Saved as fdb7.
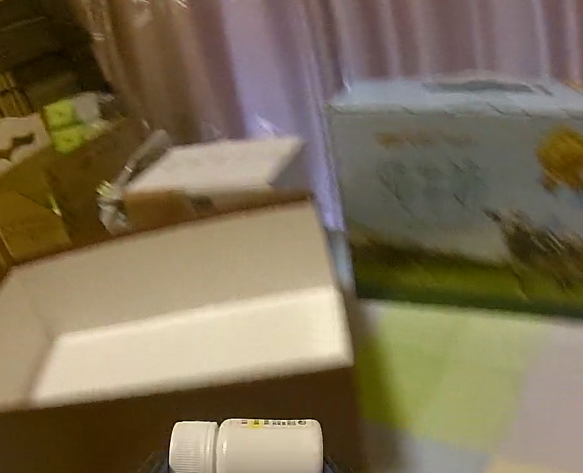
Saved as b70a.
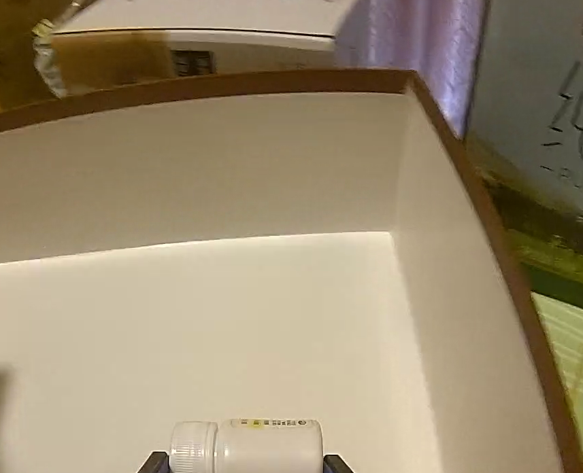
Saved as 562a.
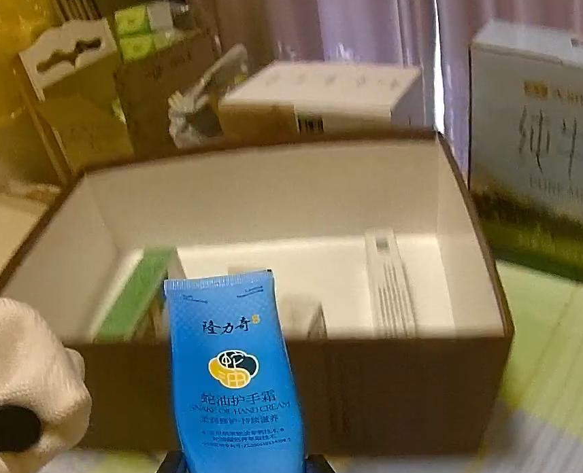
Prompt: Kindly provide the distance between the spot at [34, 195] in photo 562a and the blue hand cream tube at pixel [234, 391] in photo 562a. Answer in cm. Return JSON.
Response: {"answer_cm": 146.4}

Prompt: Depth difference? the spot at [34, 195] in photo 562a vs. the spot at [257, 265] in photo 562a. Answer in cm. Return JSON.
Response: {"answer_cm": 90.2}

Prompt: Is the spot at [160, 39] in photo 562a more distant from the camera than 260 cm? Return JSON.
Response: {"answer": false}

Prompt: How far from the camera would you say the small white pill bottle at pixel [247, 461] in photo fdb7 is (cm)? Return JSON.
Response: {"answer_cm": 12.2}

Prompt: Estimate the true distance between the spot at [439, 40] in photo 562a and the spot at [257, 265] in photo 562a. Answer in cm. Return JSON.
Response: {"answer_cm": 108.0}

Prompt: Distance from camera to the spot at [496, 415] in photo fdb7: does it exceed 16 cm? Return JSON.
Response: {"answer": true}

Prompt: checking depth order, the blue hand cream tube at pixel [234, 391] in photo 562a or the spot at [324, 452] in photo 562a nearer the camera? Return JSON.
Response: {"answer": "blue hand cream tube at pixel [234, 391] in photo 562a"}

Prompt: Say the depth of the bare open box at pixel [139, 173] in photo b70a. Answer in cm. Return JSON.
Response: {"answer_cm": 28.0}

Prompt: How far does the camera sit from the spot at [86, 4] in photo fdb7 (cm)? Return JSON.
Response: {"answer_cm": 171.9}

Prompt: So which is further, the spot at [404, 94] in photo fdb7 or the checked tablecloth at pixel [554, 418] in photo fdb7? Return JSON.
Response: {"answer": "spot at [404, 94] in photo fdb7"}

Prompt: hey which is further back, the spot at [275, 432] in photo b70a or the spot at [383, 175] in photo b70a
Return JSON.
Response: {"answer": "spot at [383, 175] in photo b70a"}

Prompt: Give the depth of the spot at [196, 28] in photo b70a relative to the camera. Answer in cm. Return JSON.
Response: {"answer_cm": 26.4}

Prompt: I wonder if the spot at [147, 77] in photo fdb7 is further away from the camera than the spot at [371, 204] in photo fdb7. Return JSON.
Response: {"answer": true}

